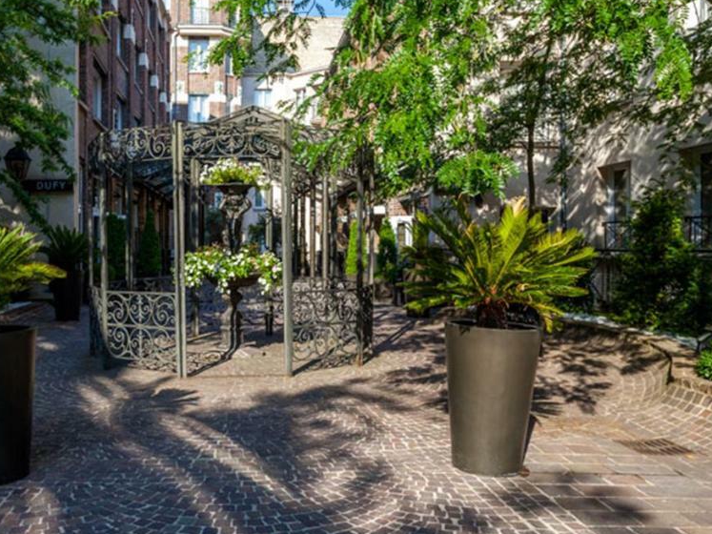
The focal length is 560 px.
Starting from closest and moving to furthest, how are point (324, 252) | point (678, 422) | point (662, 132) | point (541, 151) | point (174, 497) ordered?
point (174, 497)
point (678, 422)
point (324, 252)
point (662, 132)
point (541, 151)

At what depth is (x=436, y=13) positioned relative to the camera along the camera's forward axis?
13.5 ft

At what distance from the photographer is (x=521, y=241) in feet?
14.6

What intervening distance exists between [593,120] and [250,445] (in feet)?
25.0

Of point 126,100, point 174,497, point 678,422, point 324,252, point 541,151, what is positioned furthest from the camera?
point 126,100

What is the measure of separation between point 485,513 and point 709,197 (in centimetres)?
1065

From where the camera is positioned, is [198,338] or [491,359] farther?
[198,338]

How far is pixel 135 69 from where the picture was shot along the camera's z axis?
973 inches

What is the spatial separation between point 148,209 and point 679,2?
16.9 m

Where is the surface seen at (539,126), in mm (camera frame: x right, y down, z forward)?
(3657, -2903, 11980)

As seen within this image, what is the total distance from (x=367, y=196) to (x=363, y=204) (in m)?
1.82

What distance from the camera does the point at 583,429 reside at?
5.89 m

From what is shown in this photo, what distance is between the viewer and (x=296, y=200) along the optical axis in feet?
39.5

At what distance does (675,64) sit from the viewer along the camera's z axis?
421 centimetres

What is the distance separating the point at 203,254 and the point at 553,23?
17.9ft

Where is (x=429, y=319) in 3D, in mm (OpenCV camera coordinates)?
(1647, 1227, 13701)

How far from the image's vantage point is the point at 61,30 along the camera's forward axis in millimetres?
9465

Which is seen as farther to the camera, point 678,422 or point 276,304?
point 276,304

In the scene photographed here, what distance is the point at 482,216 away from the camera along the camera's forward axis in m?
17.6

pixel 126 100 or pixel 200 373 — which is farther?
pixel 126 100

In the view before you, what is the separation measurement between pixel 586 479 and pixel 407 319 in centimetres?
905

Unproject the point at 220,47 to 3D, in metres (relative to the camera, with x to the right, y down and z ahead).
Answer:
(-1.43, -2.31, 5.65)

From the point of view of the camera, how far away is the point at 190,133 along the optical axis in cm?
749
